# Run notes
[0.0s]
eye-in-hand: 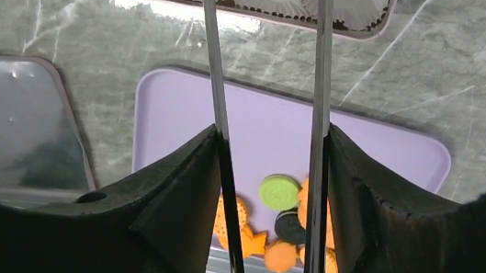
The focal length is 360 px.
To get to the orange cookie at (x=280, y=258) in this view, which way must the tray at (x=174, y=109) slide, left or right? right
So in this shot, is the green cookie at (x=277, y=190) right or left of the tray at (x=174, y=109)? right
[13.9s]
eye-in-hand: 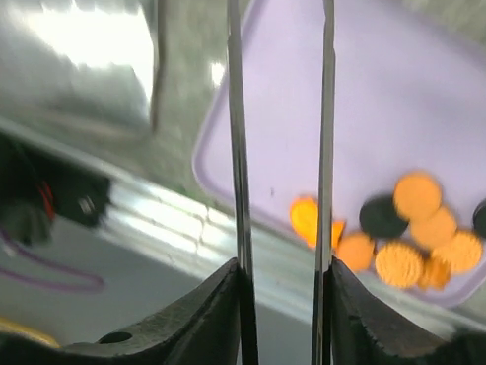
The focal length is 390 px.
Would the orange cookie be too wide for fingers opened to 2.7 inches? no
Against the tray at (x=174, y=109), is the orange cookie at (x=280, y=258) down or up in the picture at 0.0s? down
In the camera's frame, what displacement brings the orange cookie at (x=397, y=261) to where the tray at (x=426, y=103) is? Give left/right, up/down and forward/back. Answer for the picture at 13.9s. right 0.4 inches / up 5.4 inches / back 2.1 inches
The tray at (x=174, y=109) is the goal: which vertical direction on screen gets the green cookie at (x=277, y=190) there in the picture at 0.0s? up
